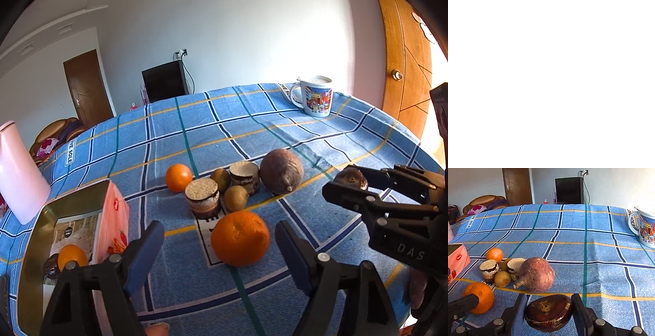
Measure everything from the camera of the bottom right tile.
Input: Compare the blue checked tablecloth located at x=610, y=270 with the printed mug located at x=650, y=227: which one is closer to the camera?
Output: The blue checked tablecloth is nearer the lens.
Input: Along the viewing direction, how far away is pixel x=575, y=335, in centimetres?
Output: I'd say 11.6 centimetres.
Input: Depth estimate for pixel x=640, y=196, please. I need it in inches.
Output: Somewhere near 35.0 inches.
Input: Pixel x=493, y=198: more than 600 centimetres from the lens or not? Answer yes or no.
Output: no
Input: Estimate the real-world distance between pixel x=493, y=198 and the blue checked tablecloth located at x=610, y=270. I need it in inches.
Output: Estimated: 159.2 inches.
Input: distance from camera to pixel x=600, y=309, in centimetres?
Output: About 14.2 centimetres from the camera.
